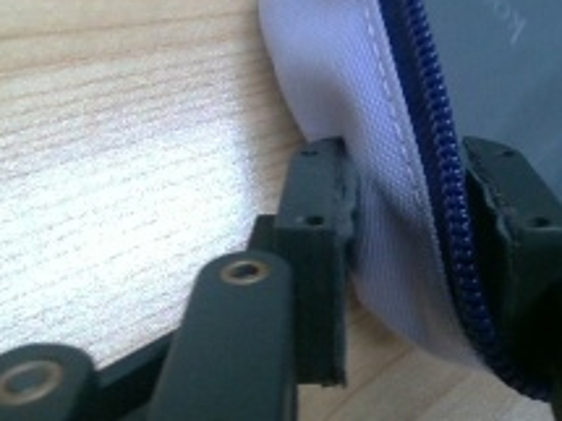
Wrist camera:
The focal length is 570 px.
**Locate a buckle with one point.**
not in view

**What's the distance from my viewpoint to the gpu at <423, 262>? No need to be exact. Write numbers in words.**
not in this picture

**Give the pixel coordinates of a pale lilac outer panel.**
<328, 53>

